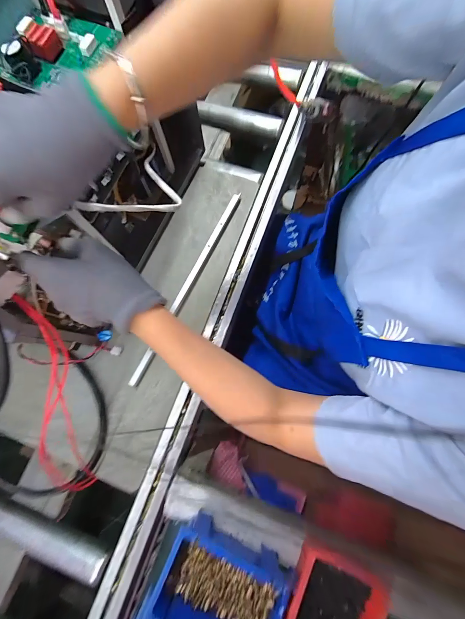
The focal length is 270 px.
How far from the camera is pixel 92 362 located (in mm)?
470

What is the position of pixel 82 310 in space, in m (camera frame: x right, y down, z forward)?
(-0.151, 0.001, 0.272)

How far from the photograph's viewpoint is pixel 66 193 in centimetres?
21.7

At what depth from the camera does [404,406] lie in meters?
0.206

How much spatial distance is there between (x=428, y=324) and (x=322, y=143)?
2.576 feet

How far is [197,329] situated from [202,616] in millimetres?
375

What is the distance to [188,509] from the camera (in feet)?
1.298

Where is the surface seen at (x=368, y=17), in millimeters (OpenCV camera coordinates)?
(93, -201, 185)

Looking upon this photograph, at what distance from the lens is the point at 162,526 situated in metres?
0.391

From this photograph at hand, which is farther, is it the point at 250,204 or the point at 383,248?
the point at 250,204

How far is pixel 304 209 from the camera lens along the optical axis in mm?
1016

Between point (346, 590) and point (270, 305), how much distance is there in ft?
1.457

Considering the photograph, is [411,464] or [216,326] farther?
[216,326]

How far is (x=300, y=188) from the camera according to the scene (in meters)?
0.941

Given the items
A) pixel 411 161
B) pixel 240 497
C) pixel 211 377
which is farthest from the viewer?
pixel 240 497

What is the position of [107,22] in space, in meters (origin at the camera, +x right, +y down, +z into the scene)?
(-0.154, -0.353, 0.331)

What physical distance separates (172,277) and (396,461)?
0.435 meters

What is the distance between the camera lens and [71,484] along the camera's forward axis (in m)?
0.417

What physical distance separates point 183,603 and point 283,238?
2.026 ft

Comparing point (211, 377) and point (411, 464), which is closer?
point (411, 464)

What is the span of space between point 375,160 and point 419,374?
0.204m

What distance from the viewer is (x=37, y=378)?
45.9cm

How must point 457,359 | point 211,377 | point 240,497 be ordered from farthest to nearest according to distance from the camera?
point 240,497 → point 211,377 → point 457,359
